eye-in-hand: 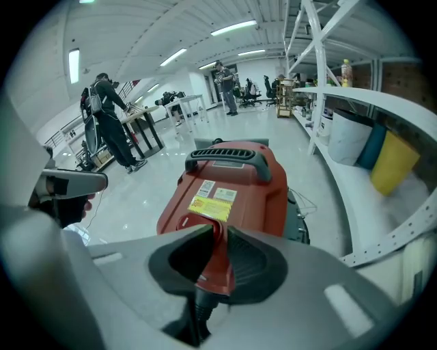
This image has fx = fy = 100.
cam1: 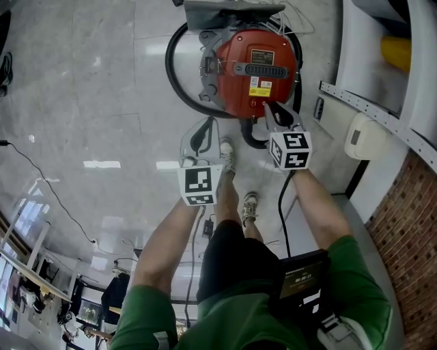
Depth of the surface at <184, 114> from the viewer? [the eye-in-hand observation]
Approximately 1997 mm.

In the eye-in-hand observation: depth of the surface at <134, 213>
It's 708 mm away.

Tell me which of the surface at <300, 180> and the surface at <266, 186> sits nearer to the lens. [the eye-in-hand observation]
The surface at <266, 186>.

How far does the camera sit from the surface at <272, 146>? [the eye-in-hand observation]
It's 1045 mm away.

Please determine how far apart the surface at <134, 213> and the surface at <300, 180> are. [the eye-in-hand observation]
Around 1352 mm.

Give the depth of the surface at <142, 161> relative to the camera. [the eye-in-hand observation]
1421 mm from the camera.

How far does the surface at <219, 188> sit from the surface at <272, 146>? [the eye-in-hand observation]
Close to 1113 mm.

